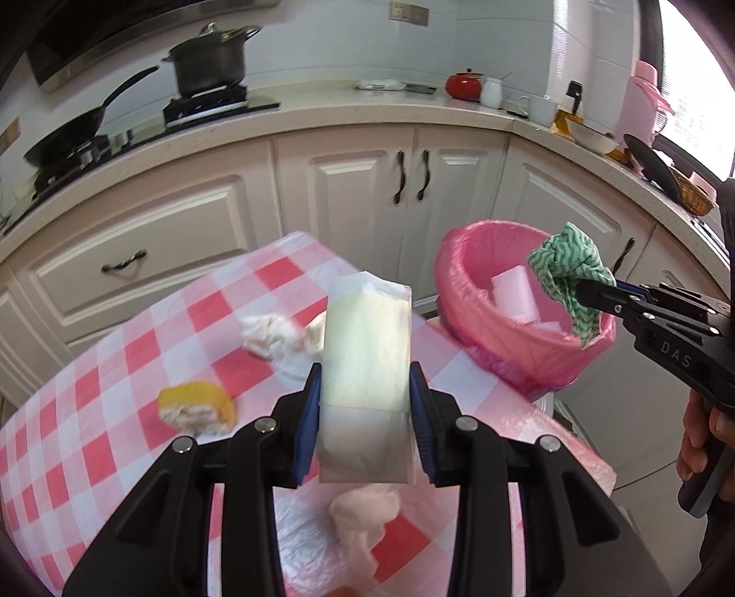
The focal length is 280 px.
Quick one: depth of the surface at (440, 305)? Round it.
Maybe 37 centimeters.

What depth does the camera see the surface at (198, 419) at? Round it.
Somewhere near 19 centimeters.

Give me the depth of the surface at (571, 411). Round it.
I'd say 63 centimeters.

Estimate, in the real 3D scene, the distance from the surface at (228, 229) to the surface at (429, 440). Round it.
That's roughly 56 centimeters.

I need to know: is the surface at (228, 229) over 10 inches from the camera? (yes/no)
Yes

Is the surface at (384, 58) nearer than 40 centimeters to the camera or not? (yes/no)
No

